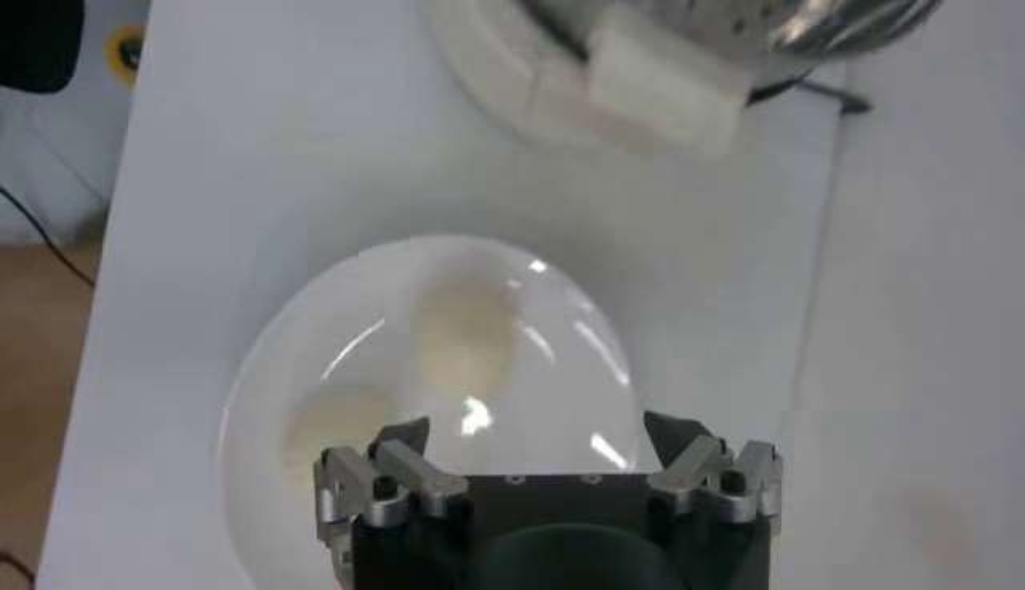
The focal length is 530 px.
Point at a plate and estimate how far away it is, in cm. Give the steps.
Pixel: (258, 417)
Endpoints: (222, 465), (608, 323)
Size in pixels = √((608 - 222)² + (465 - 323)²) = 411 px
True size ≈ 29.6 cm
Depth = focal length · true size / size in pixels = 530 · 29.6 / 411 = 38.2 cm
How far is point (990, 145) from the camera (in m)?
0.416
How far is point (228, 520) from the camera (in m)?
0.347
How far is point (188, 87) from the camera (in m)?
0.350
